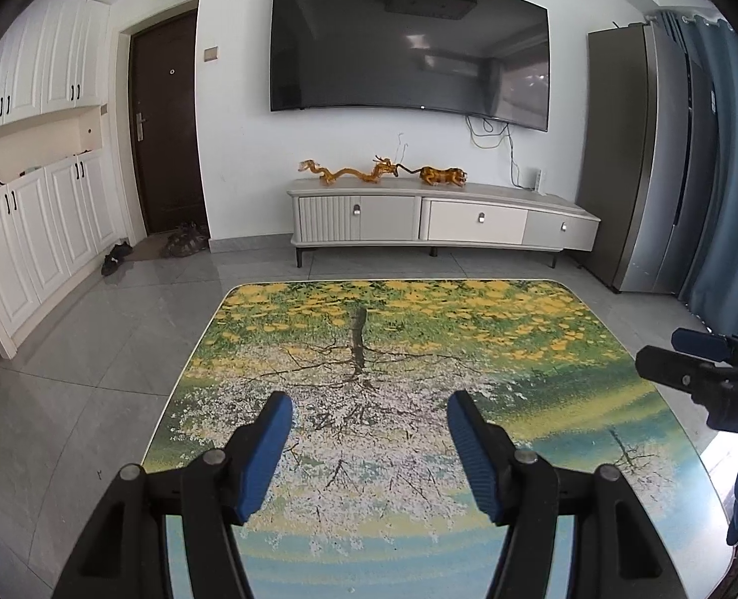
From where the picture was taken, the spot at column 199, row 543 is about 0.040 metres away.
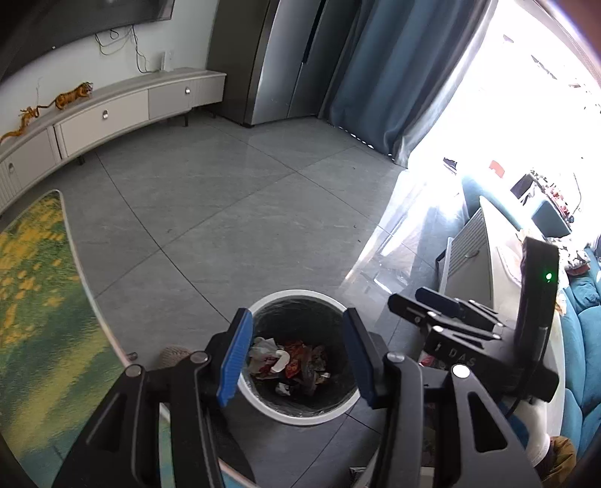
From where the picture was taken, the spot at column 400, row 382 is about 0.062 metres away.
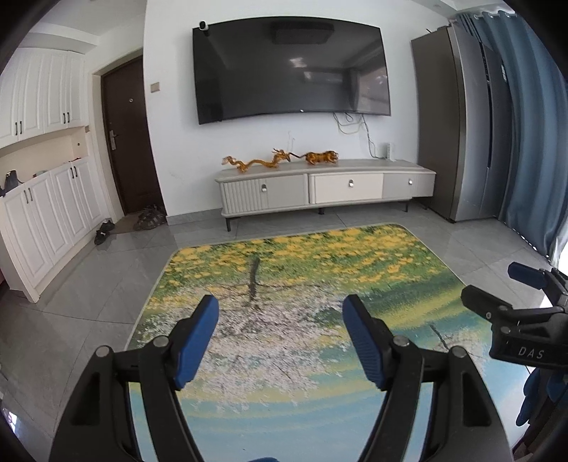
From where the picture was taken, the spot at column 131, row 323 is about 0.835 metres away.
